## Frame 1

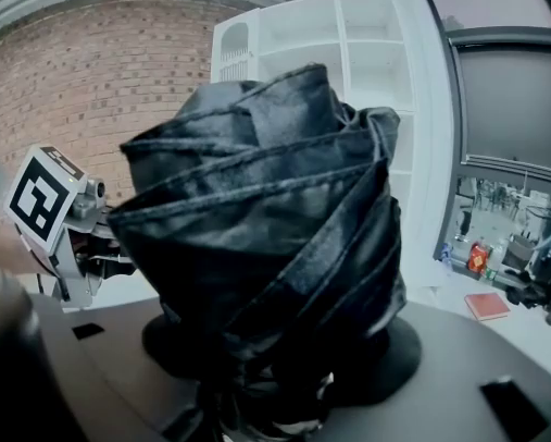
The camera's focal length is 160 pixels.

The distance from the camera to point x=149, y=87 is twenty-seven inches.
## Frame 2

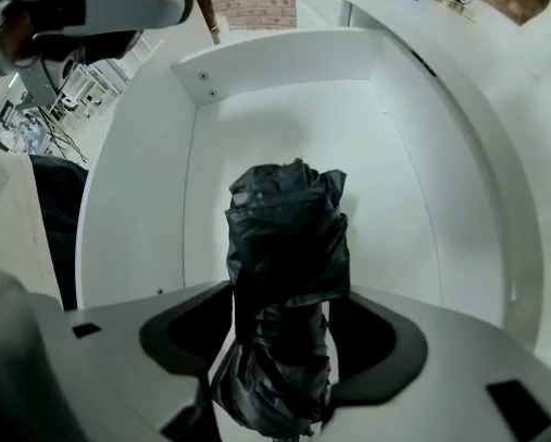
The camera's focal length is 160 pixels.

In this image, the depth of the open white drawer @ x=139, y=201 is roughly five inches.
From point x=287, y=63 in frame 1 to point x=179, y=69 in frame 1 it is twenty-eight inches.
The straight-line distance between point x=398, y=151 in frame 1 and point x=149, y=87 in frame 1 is fifty-eight inches.
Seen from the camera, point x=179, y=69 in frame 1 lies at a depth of twenty-nine inches.
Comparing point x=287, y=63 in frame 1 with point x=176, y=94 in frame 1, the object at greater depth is point x=176, y=94 in frame 1.
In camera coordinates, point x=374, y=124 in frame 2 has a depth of seven inches.
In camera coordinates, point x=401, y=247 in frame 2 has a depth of six inches.
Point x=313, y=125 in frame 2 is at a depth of seven inches.
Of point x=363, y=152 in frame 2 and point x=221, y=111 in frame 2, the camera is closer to point x=363, y=152 in frame 2.
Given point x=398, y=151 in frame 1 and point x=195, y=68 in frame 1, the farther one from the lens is point x=195, y=68 in frame 1.
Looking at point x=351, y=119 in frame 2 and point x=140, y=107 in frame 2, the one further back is point x=351, y=119 in frame 2.
